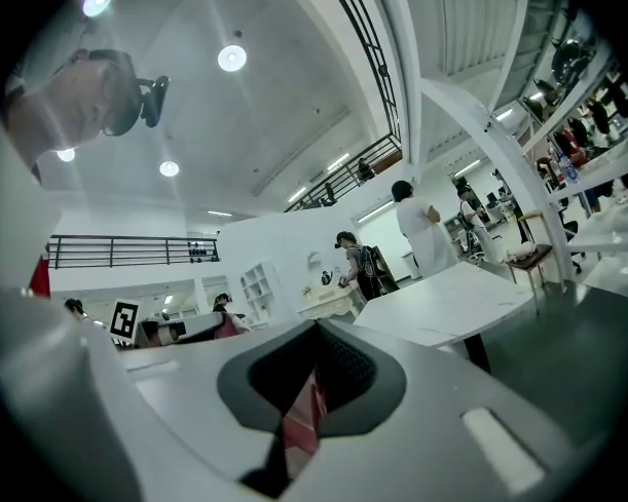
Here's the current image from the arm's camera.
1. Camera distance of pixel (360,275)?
1.83m
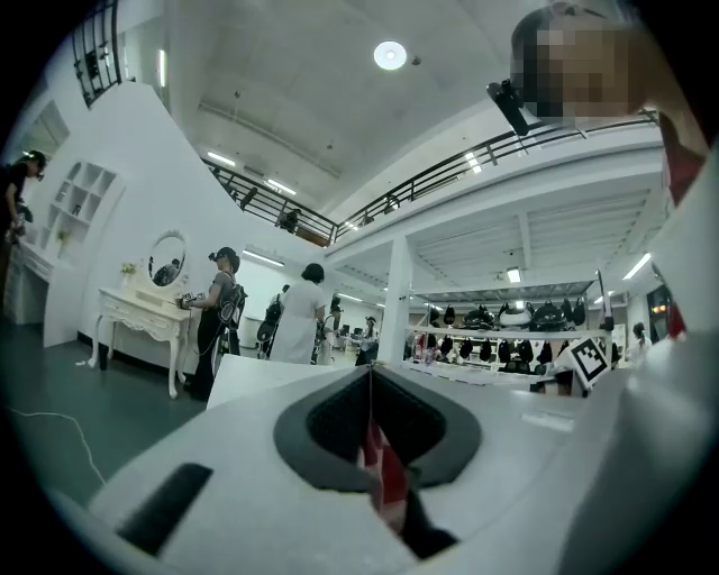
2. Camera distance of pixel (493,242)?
2.31m
